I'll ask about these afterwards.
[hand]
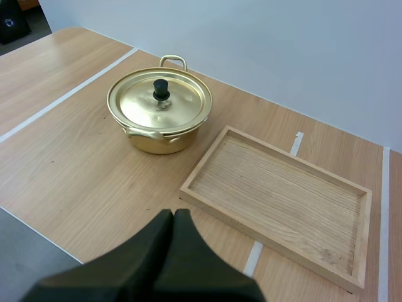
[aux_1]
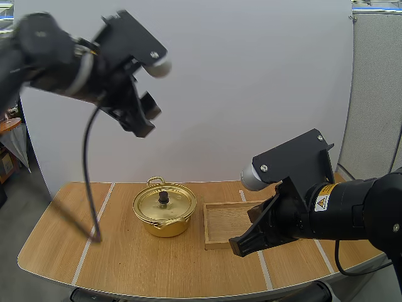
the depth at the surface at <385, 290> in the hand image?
roughly 0.313 m
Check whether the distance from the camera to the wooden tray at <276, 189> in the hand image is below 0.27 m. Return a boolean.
false
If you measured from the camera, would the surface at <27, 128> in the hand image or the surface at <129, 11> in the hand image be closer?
the surface at <27, 128> in the hand image
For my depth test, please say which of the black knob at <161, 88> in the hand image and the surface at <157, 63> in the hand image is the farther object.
the surface at <157, 63> in the hand image
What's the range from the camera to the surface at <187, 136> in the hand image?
roughly 0.391 m
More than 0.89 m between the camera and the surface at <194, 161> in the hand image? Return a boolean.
false
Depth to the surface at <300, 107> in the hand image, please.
roughly 0.515 m
